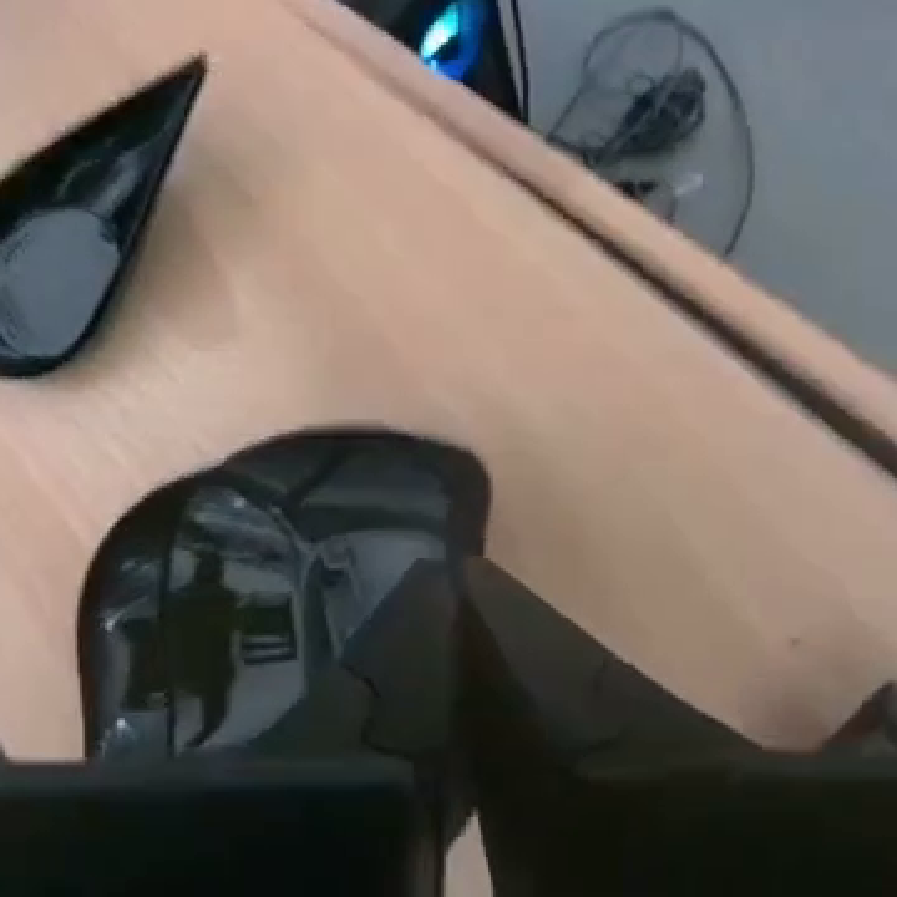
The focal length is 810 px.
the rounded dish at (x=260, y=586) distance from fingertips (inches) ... 1.9
